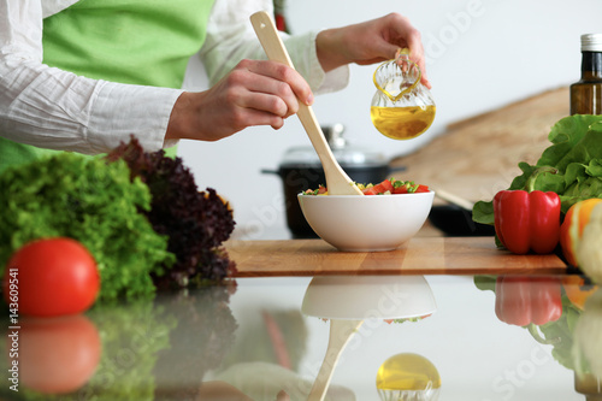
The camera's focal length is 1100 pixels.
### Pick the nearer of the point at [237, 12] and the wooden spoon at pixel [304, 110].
the wooden spoon at pixel [304, 110]

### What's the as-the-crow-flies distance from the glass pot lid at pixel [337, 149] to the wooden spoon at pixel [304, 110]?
roughly 0.80m

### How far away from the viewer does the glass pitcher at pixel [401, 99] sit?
roughly 1.36m

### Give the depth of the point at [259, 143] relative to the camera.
roughly 2.66m

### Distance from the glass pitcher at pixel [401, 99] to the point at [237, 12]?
roughly 0.50m

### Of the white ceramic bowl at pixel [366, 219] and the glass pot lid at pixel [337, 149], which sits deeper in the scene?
the glass pot lid

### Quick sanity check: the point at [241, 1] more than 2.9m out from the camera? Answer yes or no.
no

